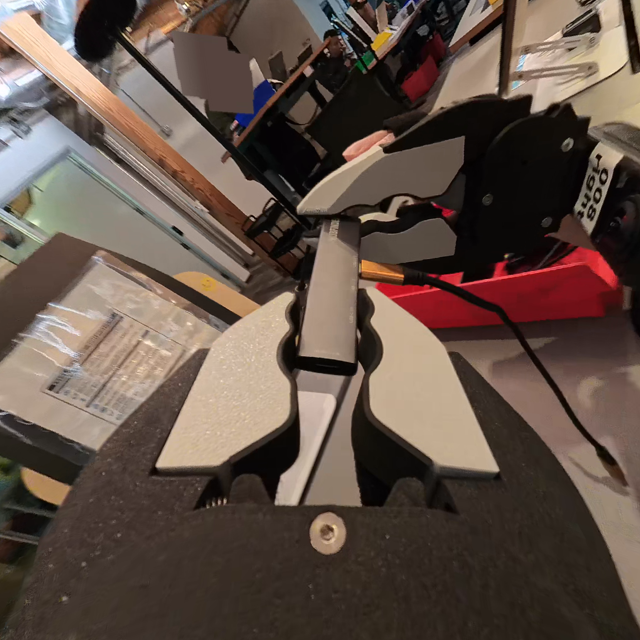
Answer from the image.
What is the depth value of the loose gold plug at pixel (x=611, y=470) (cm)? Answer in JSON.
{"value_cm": 26.1}
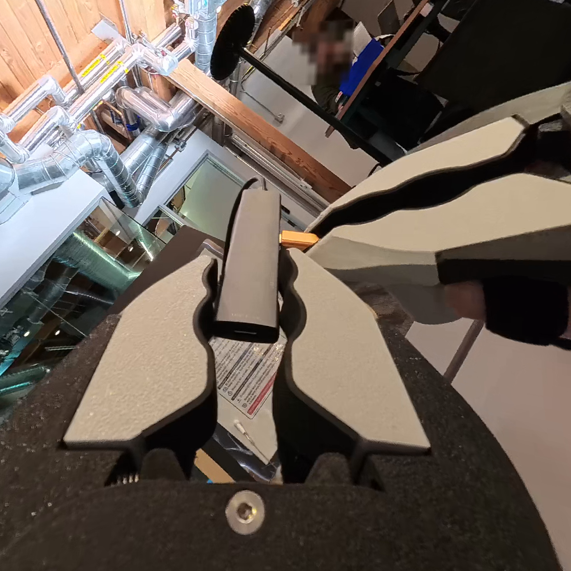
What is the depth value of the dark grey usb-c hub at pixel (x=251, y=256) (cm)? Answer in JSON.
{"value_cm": 13.1}
